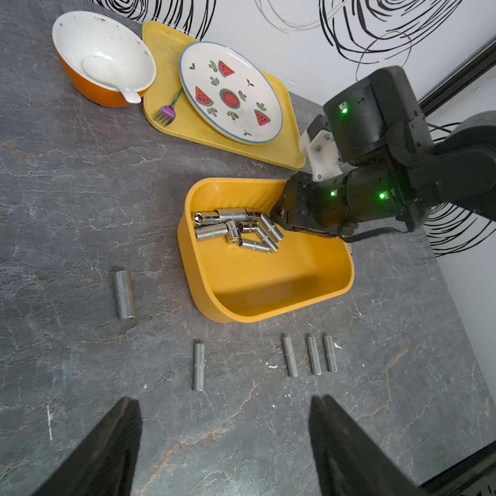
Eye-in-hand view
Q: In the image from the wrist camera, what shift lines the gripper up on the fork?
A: The horizontal and vertical correction to target the fork is 87mm to the left and 70mm up.
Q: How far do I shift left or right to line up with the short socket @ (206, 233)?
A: The sideways correction needed to align the end effector with the short socket @ (206, 233) is 23mm to the left.
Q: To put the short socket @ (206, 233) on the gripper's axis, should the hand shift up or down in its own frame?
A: For pointing at the short socket @ (206, 233), the required vertical shift in gripper coordinates is down.
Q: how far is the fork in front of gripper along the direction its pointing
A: Looking down the gripper's axis, the fingertips are behind the fork by 391mm.
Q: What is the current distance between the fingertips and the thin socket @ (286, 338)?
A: From the fingertips, the distance to the thin socket @ (286, 338) comes to 292mm.
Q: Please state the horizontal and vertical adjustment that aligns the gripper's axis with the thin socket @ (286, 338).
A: The in-plane displacement from the gripper axis to the thin socket @ (286, 338) amounts to 83mm to the right and 176mm down.
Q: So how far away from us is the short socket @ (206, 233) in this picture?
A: The short socket @ (206, 233) lies at roughly 358mm from the camera.
